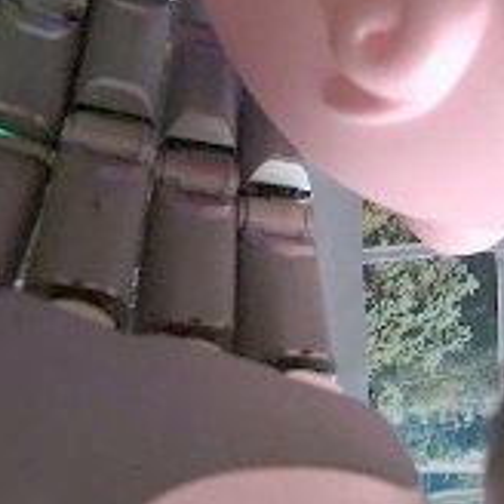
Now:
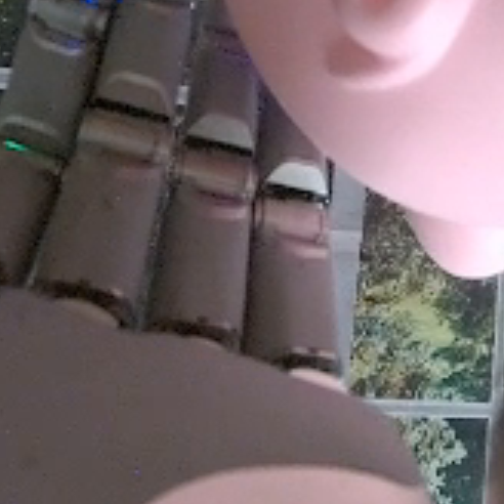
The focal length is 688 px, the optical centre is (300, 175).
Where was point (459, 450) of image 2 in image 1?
[473, 283]
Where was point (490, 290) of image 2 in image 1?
hidden
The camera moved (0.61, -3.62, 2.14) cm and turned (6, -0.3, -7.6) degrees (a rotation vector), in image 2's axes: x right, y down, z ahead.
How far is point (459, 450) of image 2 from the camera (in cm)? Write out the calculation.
Match in image 1: (473, 283)
Lens distortion: small, but non-square pixels can throw off triangulation
Depth by eye: about 52.2 cm
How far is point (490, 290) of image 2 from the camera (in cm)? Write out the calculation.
Match in image 1: hidden, so can't triangulate
Depth by eye: about 51.9 cm
